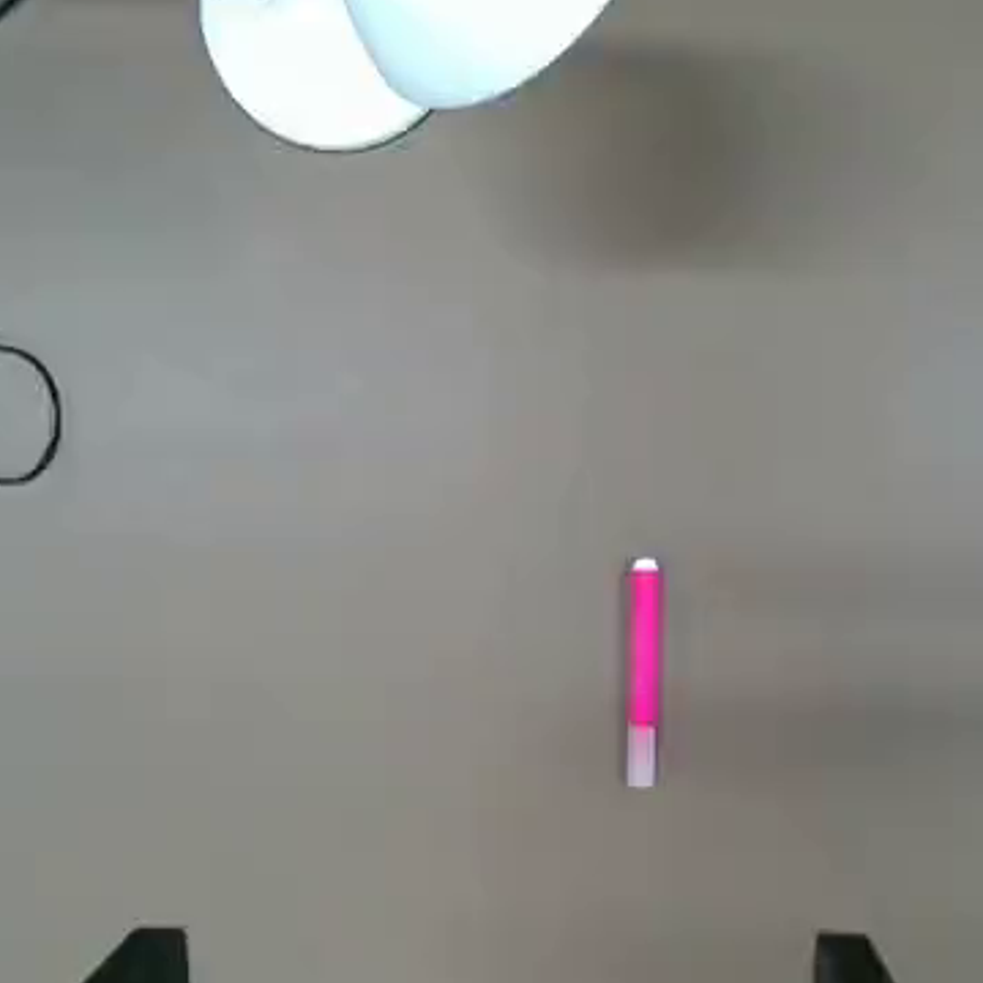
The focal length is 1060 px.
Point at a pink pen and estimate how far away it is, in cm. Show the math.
Location: (645, 675)
Edges: (644, 558), (644, 787)
Span in the image = 787 − 558 = 229 px
Actual span ≈ 13.4 cm
Distance = focal length × actual span ÷ span in the image = 1060 × 13.4 ÷ 229 = 62.0 cm
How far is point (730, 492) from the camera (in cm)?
60.5
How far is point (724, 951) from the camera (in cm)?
64.0
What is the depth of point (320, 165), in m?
0.579
